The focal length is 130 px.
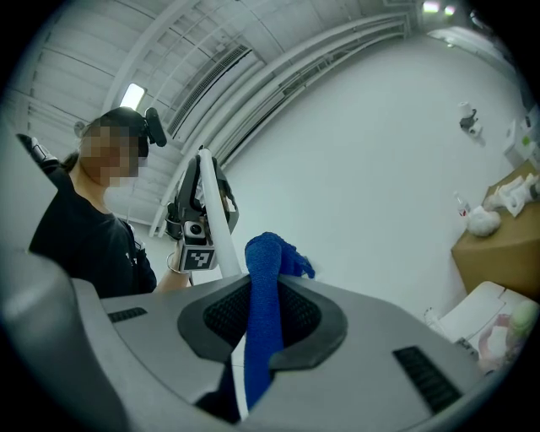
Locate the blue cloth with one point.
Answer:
(269,254)

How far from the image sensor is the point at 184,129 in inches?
45.83

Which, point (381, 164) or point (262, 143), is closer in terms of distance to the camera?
point (381, 164)

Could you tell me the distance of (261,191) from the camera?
1.187 metres

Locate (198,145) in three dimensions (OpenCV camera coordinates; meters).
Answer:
(-0.802, -0.788, 1.283)

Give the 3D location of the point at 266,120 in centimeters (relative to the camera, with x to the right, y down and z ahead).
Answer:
(-1.4, -108.9, 130.3)

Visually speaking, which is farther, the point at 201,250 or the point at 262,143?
the point at 262,143

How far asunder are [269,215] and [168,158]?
1.710 metres

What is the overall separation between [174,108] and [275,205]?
1669mm

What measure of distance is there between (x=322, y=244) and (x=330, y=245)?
0.048 m

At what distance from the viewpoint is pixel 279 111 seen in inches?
54.37

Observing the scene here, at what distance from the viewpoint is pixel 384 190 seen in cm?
58.8

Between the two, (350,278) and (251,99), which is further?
(251,99)

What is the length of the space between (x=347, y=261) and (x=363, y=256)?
0.312ft

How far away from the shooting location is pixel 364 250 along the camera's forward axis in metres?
0.590

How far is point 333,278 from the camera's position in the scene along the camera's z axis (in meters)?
0.643

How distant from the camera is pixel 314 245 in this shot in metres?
0.772

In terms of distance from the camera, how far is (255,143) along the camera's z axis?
1477mm
